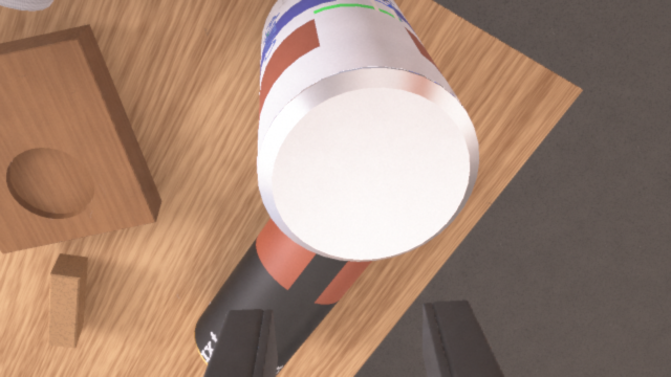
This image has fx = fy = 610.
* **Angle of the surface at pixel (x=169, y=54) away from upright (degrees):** 90
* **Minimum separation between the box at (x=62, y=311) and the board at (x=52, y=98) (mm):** 18
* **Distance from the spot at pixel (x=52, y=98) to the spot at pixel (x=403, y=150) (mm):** 168
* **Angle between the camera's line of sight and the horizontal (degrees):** 58
